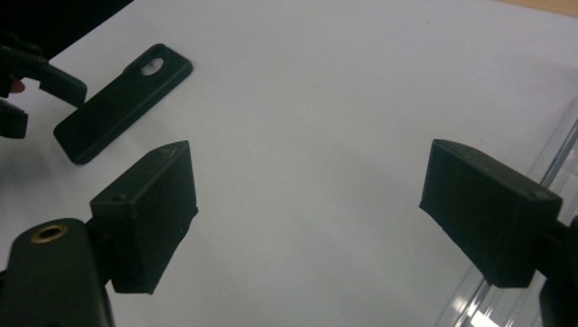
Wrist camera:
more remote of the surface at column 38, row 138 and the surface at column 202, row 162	the surface at column 38, row 138
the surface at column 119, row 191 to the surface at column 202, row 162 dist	20.2 cm
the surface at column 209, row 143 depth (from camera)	27.8 cm
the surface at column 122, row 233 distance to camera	6.7 cm
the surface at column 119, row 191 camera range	7.0 cm
